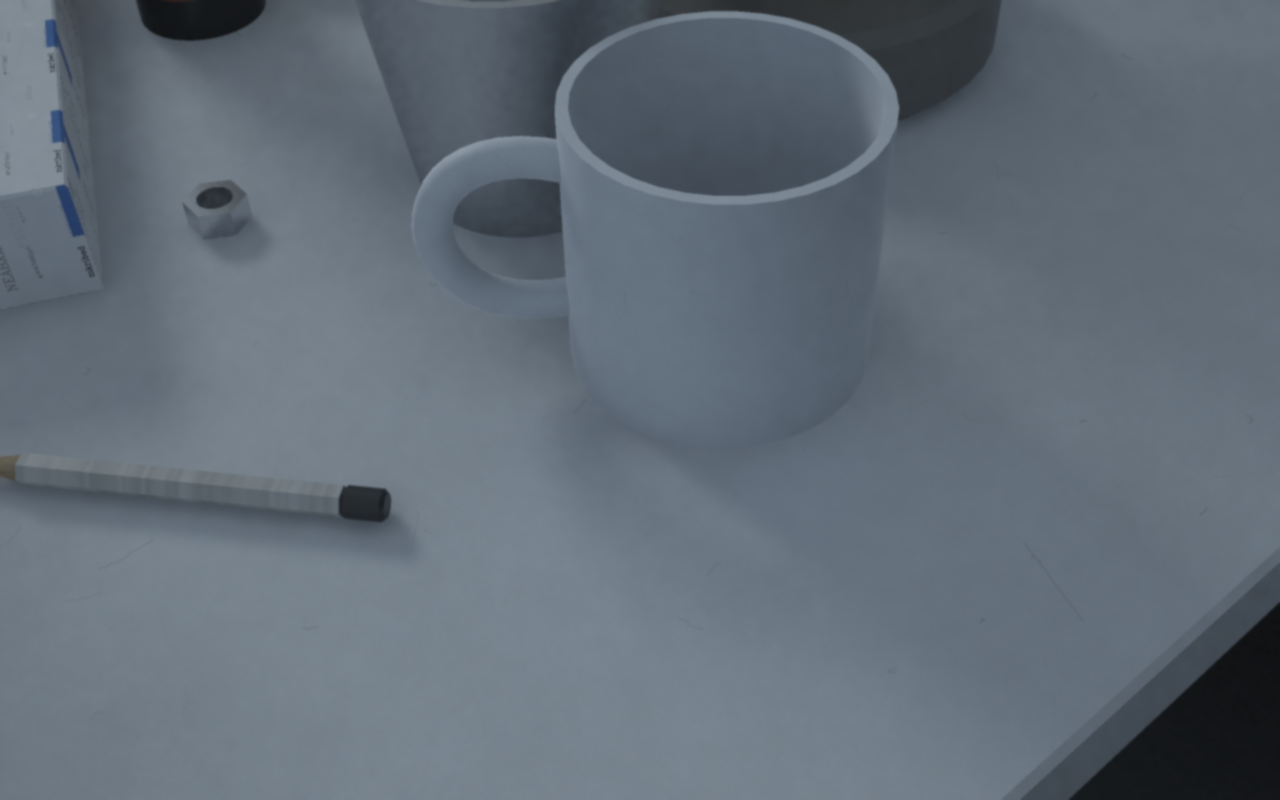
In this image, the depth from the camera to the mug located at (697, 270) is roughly 333 millimetres.
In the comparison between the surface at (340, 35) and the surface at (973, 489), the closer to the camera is the surface at (973, 489).
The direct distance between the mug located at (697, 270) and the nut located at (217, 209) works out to 168 millimetres.
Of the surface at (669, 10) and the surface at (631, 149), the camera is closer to the surface at (631, 149).
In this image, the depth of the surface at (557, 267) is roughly 423 millimetres.
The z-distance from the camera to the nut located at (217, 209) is 430 millimetres.
